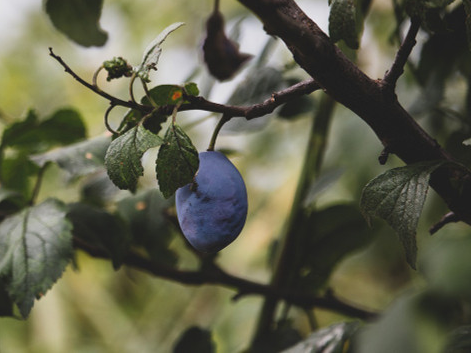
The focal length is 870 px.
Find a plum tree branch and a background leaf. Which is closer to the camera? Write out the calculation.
Plum tree branch: at (140, 260), depth ~ 45.5 cm
Background leaf: at (31, 251), depth ~ 39.7 cm
Compare the depths: 39.7 < 45.5
Closer to the camera: background leaf
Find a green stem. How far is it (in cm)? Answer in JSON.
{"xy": [295, 217], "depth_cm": 49.7}
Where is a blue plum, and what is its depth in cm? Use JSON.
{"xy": [212, 204], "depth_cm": 34.8}
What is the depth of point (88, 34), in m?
0.456
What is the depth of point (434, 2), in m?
0.321
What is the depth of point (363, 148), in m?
0.587
